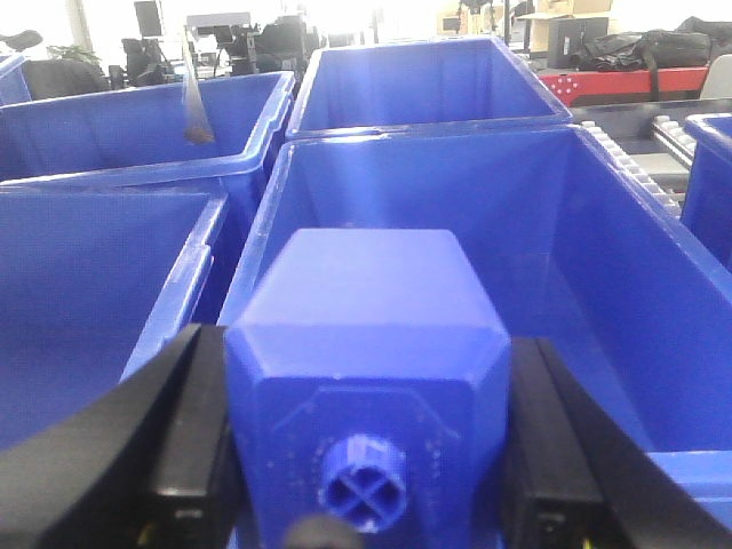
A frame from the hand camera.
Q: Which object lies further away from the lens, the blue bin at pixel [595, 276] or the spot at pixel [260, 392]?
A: the blue bin at pixel [595, 276]
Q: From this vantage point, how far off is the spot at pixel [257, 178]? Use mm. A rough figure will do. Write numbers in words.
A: five hundred ninety-two millimetres
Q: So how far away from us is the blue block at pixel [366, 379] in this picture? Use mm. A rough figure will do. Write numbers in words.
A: seventy-two millimetres
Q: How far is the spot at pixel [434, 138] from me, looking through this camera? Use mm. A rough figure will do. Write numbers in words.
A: six hundred fifty-two millimetres
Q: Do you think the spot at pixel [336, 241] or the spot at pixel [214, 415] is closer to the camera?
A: the spot at pixel [214, 415]
